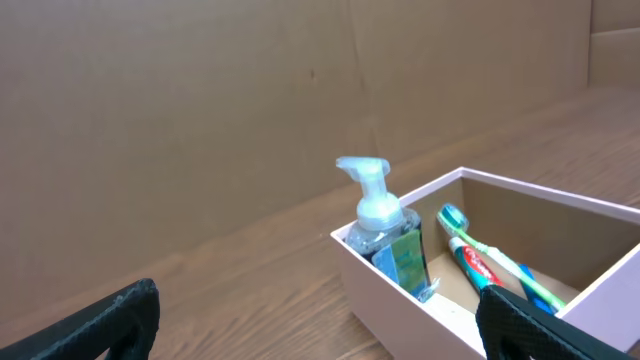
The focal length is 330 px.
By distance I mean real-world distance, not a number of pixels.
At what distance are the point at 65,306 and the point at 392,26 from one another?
30.02 inches

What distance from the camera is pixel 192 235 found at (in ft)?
1.962

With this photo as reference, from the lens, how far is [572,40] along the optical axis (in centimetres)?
82.9

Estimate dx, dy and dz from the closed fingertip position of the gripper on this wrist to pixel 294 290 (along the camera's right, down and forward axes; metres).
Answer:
(-0.034, 0.108, 0.325)

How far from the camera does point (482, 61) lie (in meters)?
0.741

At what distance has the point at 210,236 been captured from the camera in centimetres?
61.1

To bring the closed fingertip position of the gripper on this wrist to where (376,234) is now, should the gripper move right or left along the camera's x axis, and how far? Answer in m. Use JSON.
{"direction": "right", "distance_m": 0.051}

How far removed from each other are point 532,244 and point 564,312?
0.182 metres

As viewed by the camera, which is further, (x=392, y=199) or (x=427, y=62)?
(x=427, y=62)

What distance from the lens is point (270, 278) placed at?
1.503 feet

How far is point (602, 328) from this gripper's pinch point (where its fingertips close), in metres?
0.213

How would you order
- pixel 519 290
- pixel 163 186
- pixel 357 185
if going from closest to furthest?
pixel 519 290 → pixel 163 186 → pixel 357 185

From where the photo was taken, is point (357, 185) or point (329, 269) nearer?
point (329, 269)

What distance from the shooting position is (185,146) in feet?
1.818

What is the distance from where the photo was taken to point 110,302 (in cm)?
7.6

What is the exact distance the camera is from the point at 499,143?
68.5 centimetres

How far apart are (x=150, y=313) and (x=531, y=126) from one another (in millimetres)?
841

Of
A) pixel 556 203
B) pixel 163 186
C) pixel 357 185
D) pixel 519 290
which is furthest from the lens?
pixel 357 185

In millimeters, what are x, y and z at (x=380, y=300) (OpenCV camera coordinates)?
(49, 99, 269)

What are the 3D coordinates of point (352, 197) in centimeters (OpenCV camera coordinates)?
(6.0, 3.1, 63.0)

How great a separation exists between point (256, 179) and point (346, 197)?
17.7cm

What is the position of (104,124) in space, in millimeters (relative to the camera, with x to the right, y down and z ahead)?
(-338, -89, 502)

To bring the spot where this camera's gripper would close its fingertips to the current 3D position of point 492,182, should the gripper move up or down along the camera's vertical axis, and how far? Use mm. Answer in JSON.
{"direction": "up", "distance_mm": 33}

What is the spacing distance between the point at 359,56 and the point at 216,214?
407 mm

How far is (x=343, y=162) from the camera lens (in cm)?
31.5

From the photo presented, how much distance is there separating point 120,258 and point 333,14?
0.577 meters
